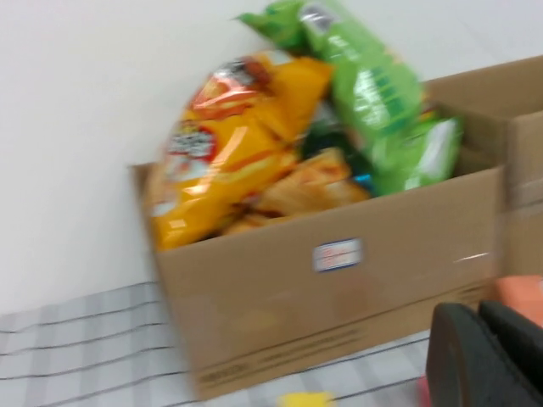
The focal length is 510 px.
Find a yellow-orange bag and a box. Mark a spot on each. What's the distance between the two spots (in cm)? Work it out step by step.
Yellow-orange bag: pixel (229, 146), depth ≈ 42.9 cm
Box: pixel (501, 97), depth ≈ 63.7 cm
Gap in the image plane ≈ 33.1 cm
Depth gap = 63.7 - 42.9 = 20.8 cm
Total distance = √(gap in the image plane² + depth gap²) = √(33.1² + 20.8²) = 39.1 cm
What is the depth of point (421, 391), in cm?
42.3
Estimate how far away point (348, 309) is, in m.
0.447
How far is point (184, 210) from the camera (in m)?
0.414
